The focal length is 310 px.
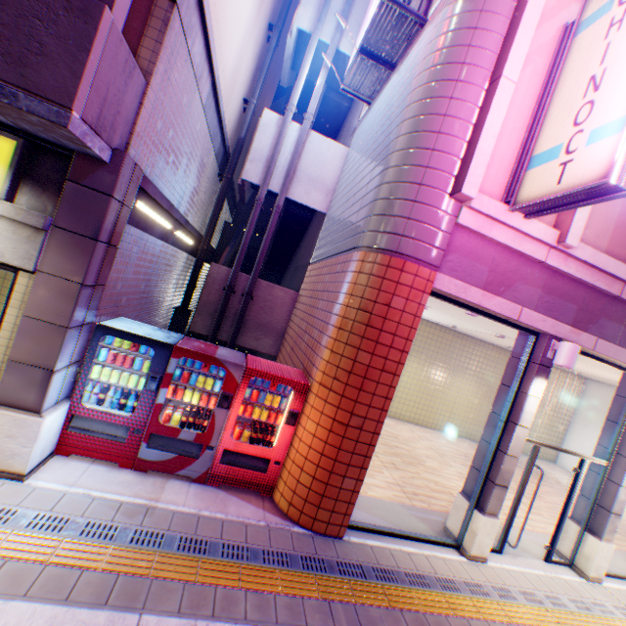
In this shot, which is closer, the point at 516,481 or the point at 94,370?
the point at 94,370

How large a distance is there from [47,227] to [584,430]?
20.3 metres

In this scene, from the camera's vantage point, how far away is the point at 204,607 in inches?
128

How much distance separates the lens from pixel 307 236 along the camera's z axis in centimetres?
1203

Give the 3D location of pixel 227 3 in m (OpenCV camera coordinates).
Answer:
(-1.62, -5.85, 5.91)

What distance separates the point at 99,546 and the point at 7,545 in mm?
825

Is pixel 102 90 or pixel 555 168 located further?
pixel 555 168

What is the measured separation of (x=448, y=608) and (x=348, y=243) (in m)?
5.79

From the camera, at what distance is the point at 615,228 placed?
5.54 meters

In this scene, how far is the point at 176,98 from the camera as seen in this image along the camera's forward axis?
5.11 metres

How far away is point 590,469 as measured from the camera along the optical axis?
6.73 m

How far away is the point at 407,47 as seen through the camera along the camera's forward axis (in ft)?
21.3

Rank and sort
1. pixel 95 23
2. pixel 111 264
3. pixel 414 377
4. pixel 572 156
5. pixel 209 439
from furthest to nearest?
pixel 414 377, pixel 209 439, pixel 111 264, pixel 572 156, pixel 95 23

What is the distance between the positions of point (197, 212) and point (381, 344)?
7.06m

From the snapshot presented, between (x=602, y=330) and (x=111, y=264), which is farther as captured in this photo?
(x=602, y=330)

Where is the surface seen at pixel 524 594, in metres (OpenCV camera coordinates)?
(3.49, 4.64, 5.16)

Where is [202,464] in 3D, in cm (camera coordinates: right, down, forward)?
(-178, 244, 505)

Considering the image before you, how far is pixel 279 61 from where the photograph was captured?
49.7 feet

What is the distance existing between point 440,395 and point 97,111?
14.3 m

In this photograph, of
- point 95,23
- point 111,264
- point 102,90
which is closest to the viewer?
point 95,23

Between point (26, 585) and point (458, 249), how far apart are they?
6463 mm

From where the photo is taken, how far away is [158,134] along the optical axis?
4.92 metres

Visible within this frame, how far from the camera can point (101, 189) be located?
12.9 feet
